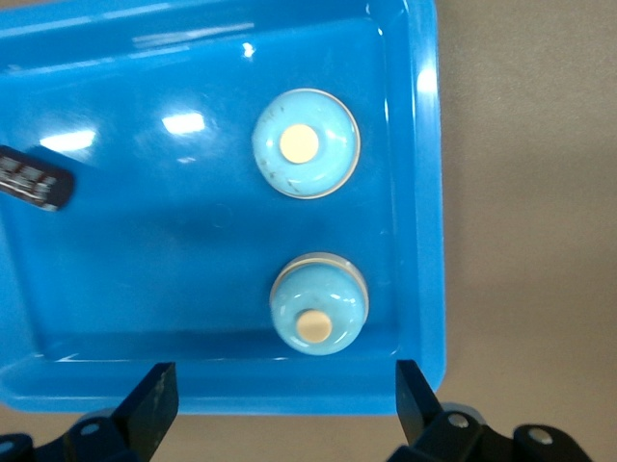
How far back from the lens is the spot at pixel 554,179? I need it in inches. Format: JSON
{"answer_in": 8.7}
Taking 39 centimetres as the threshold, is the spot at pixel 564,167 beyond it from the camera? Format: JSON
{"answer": false}
